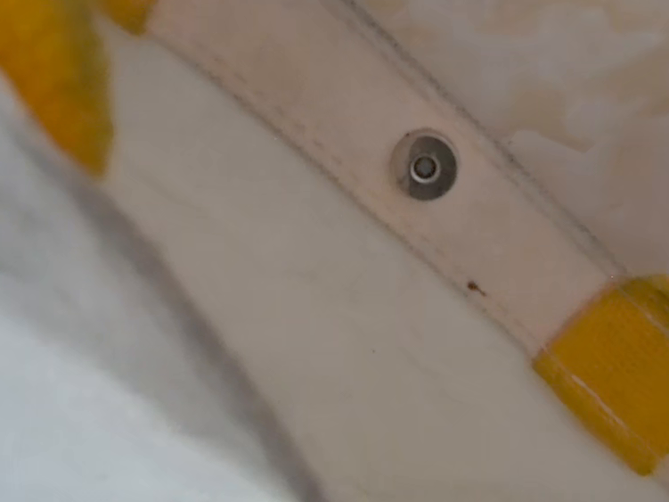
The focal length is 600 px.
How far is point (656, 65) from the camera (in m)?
0.134
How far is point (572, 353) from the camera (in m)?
0.157
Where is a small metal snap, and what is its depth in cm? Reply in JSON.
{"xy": [423, 162], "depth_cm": 13.7}
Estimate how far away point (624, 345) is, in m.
0.157
